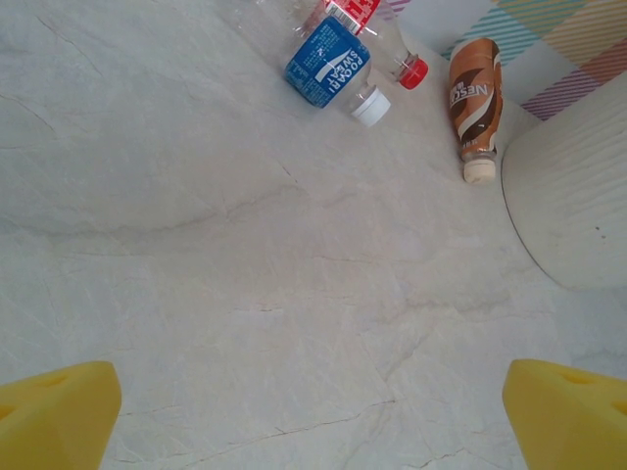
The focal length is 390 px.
(1) depth check: the surface at <597, 268> vs the surface at <431, 51>, which is farther
Solution: the surface at <431, 51>
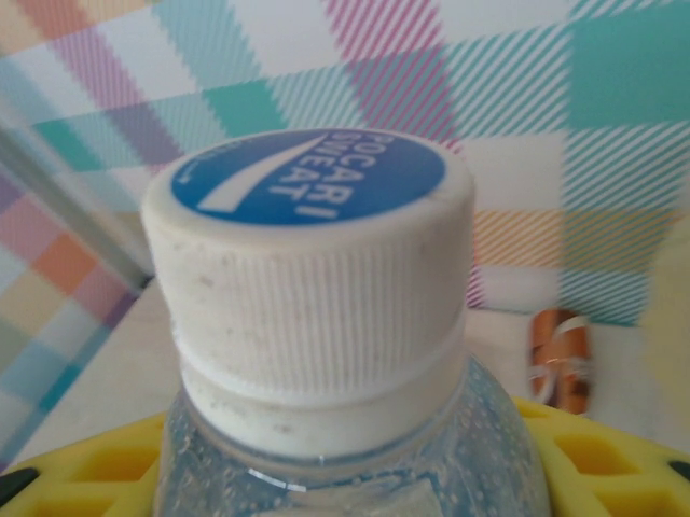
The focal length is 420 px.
(2) depth check: the surface at <583, 143> vs the surface at <582, 285>, which is farther
Solution: the surface at <582, 285>
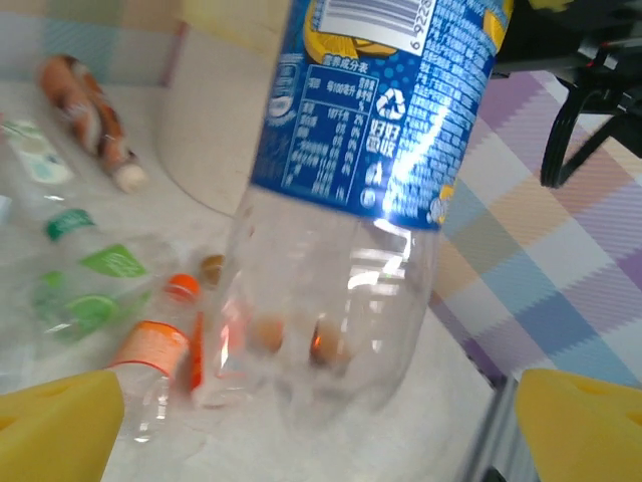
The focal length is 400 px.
(3) depth check: the surface at <400, 154> vs the surface at <245, 175>, which is farther
Solution: the surface at <245, 175>
